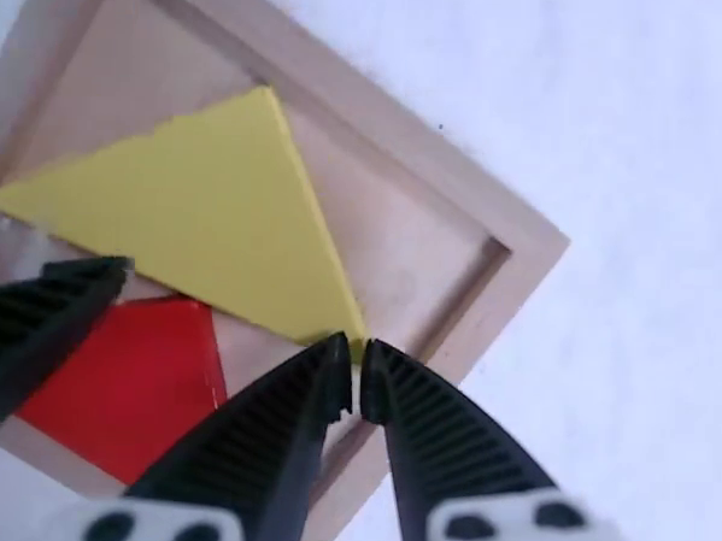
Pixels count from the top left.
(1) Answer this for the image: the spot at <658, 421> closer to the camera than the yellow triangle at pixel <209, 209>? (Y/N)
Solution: N
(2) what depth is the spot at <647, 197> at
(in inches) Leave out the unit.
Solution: 5.2
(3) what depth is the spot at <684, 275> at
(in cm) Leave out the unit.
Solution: 13.7
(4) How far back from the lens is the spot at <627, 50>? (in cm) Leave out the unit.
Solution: 12.3
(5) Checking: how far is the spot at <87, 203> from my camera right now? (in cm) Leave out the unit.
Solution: 12.4
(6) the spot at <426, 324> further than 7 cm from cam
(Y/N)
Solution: Y
